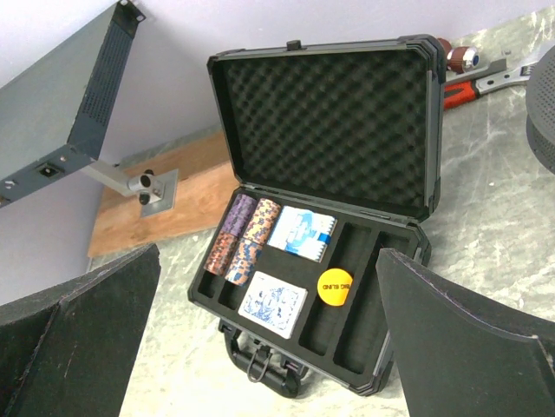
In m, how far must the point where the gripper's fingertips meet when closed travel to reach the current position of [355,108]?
0.36

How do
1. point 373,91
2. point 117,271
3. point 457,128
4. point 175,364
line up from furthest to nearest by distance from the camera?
point 175,364, point 457,128, point 373,91, point 117,271

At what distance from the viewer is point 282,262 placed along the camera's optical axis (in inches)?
21.42

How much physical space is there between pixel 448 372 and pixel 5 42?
0.87 meters

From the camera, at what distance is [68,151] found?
460 mm

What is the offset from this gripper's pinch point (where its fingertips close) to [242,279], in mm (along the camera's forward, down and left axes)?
(410, 87, 48)

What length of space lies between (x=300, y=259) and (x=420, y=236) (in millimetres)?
164

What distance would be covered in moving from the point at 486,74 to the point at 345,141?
9.49 inches

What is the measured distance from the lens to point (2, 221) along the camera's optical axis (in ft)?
2.61

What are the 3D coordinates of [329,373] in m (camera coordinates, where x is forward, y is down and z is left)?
(0.446, 0.196, -0.062)

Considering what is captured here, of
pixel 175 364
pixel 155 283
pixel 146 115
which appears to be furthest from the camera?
pixel 146 115

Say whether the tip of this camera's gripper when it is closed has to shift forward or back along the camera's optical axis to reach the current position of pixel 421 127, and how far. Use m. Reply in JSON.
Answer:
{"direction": "forward", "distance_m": 0.271}

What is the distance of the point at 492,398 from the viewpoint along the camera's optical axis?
0.07m

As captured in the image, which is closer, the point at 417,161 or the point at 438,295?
the point at 438,295

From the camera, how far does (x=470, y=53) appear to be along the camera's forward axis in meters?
0.54

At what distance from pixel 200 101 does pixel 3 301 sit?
579 mm

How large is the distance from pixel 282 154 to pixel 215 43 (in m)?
0.24

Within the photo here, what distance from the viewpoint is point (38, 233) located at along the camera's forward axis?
0.86m

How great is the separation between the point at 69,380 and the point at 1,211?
89.2 cm

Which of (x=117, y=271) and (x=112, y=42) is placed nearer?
(x=117, y=271)

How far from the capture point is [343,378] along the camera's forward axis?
0.44 m

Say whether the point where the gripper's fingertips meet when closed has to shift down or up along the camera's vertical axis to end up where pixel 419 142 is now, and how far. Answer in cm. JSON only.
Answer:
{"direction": "up", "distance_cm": 9.3}

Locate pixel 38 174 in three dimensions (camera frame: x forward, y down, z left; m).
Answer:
(0.501, -0.046, 0.319)

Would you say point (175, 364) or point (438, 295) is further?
point (175, 364)

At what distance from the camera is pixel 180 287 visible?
705mm

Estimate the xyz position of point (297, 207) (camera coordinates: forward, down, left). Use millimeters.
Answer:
(572, -2, -29)

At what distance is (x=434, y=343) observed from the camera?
0.304 ft
